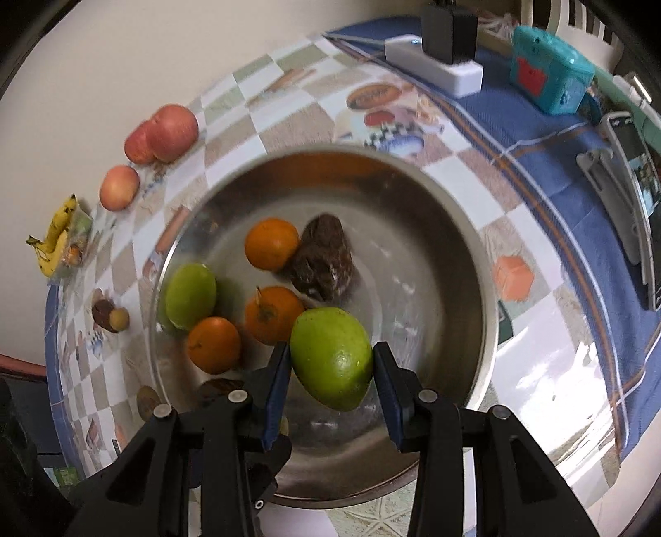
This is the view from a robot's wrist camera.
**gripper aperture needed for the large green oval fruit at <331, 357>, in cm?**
3.7

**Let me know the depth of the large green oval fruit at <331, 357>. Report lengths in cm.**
10.1

